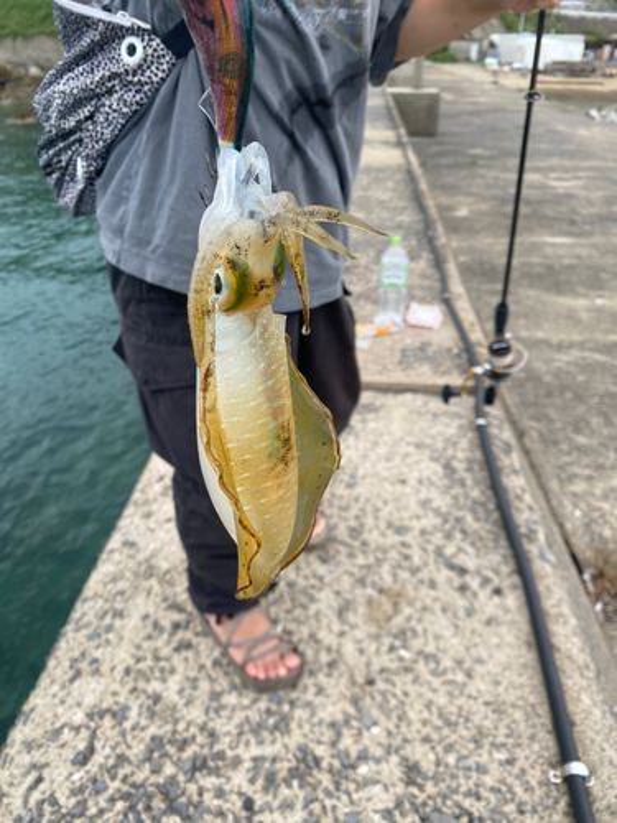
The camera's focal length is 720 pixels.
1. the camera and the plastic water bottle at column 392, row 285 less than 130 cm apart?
no
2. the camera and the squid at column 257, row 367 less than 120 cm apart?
yes
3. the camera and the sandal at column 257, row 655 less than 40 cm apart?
no
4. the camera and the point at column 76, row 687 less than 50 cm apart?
no
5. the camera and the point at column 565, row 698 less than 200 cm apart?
yes
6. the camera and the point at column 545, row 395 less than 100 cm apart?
no
